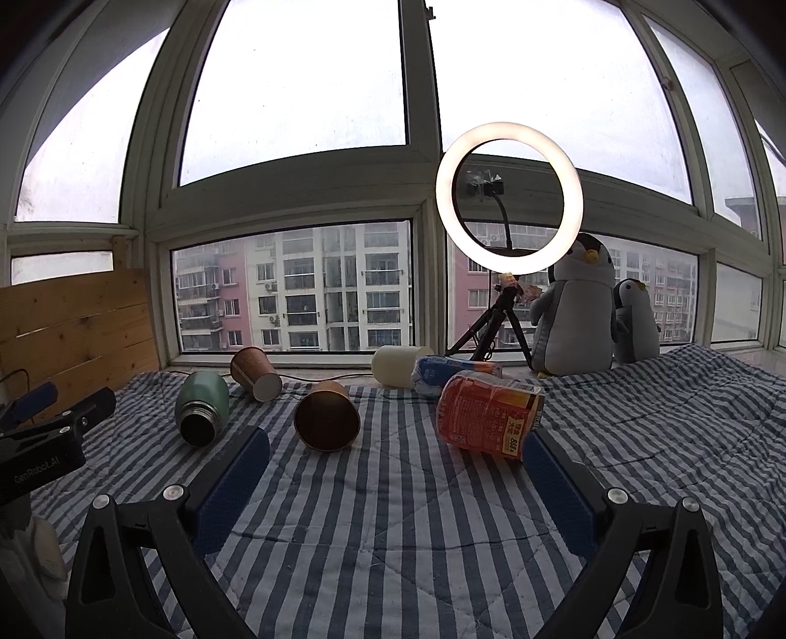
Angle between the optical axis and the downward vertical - 80 degrees
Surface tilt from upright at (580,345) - 13 degrees
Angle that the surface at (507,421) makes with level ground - 66 degrees
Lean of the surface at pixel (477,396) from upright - 46 degrees
